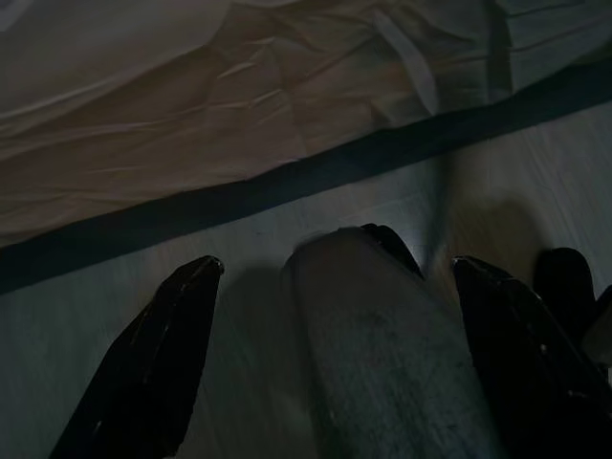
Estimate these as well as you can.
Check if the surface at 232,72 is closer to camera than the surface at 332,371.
No

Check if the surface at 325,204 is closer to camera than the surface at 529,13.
No

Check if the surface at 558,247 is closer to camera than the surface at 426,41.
No

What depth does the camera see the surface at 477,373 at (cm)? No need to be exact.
9cm

